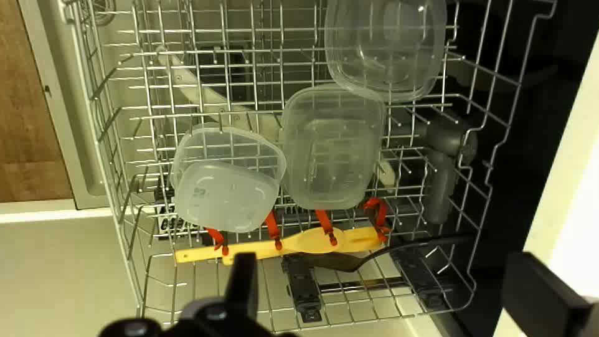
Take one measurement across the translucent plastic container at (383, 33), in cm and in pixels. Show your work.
Real span ≈ 15.6 cm
Opposite edges: (326, 51), (443, 51)
Apparent span = 443 − 326 = 117 px
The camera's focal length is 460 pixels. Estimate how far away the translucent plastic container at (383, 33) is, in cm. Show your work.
Distance = focal length × real span / apparent span = 460 × 15.6 / 117 = 61.3 cm
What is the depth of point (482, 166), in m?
0.69
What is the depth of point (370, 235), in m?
0.80
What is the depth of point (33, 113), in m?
1.12
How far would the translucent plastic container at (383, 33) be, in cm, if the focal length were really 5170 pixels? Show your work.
Distance = focal length × real span / apparent span = 5170 × 15.6 / 117 = 689.3 cm
